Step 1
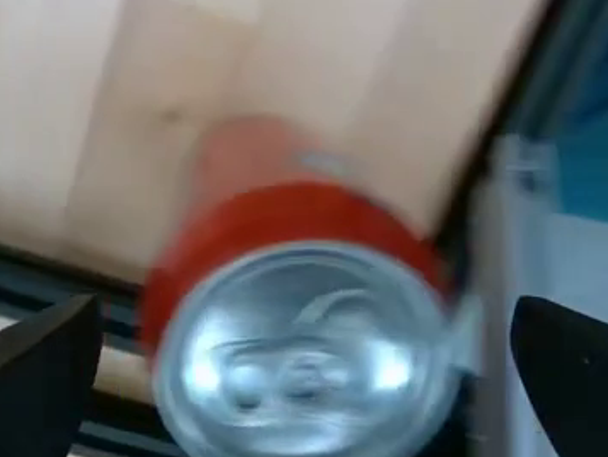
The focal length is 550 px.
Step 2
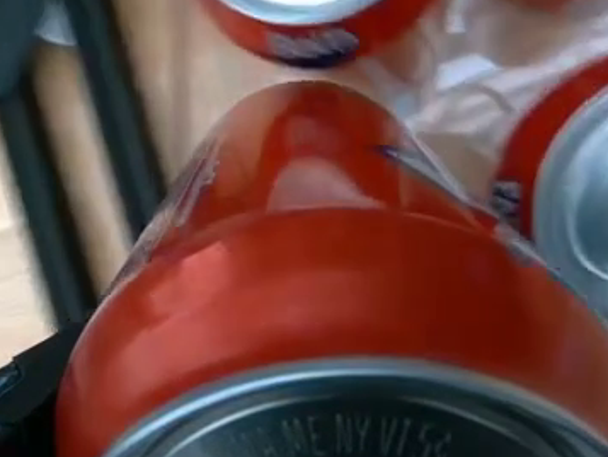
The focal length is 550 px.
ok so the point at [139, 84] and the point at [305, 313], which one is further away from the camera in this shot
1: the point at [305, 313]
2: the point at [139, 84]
2
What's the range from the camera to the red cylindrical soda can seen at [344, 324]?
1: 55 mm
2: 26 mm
1
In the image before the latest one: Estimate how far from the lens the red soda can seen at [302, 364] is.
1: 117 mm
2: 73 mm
1
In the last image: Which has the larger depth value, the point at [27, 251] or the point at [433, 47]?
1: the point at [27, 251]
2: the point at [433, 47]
1
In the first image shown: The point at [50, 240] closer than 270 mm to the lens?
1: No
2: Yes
2
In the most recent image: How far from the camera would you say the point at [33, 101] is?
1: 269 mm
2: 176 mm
1
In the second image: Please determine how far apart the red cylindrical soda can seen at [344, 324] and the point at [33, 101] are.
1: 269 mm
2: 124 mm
1
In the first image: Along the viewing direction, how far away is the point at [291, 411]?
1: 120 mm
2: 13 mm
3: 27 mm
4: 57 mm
1
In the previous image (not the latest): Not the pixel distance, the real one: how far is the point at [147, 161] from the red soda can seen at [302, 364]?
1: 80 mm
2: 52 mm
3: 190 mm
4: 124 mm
4
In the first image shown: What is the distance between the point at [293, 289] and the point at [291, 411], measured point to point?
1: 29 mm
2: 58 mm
1
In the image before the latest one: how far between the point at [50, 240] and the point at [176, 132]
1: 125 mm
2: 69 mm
2
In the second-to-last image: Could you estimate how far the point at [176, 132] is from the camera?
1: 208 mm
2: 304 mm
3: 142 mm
1
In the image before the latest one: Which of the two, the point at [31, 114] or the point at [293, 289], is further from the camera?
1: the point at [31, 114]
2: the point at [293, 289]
1
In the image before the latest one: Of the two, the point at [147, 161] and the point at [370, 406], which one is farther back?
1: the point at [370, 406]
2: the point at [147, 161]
2
